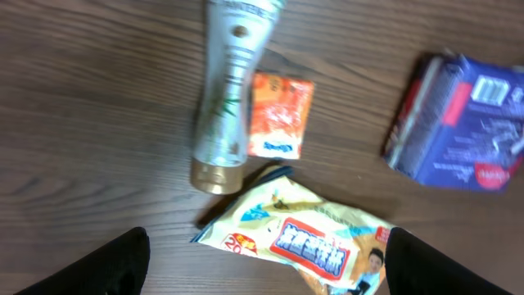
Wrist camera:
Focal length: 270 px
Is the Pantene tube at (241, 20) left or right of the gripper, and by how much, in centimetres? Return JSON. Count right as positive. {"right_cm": -1.4}
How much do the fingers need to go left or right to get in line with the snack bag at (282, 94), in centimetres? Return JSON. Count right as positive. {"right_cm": 1.7}
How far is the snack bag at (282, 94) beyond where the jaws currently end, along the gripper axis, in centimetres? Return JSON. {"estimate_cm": 15.1}
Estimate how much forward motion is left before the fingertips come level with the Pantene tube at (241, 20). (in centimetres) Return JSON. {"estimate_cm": 13.1}
